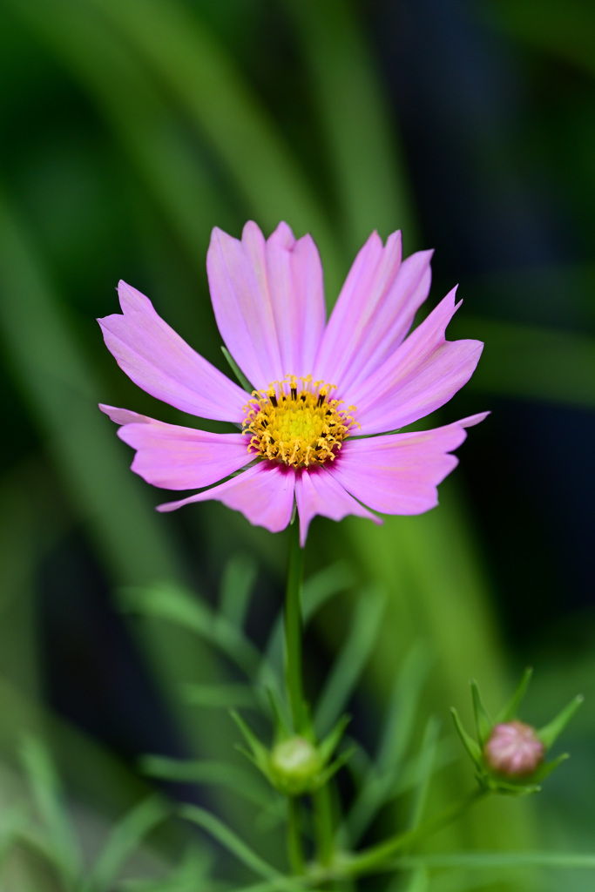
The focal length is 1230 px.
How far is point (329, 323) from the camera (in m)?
0.211
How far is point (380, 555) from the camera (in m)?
0.302
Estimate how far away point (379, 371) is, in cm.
20.6
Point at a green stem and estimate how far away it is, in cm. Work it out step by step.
Location: (295, 630)
Opposite edges: (295, 523), (297, 733)
Apparent size = √((297 - 295)² + (733 - 523)²) = 210 px
Physical size ≈ 3.0 cm
Distance from the camera = focal length × physical size / apparent size = 1230 × 3.0 / 210 = 17.6 cm
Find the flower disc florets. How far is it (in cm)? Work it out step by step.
Location: (297, 422)
Opposite edges: (244, 419), (356, 424)
Apparent size = √((356 - 244)² + (424 - 419)²) = 112 px
Physical size ≈ 1.9 cm
Distance from the camera = focal length × physical size / apparent size = 1230 × 1.9 / 112 = 20.9 cm
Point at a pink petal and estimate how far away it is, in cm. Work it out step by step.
Location: (267, 300)
Opposite edges: (250, 222), (282, 377)
Apparent size = √((282 - 250)² + (377 - 222)²) = 158 px
Physical size ≈ 2.7 cm
Distance from the camera = focal length × physical size / apparent size = 1230 × 2.7 / 158 = 21.0 cm
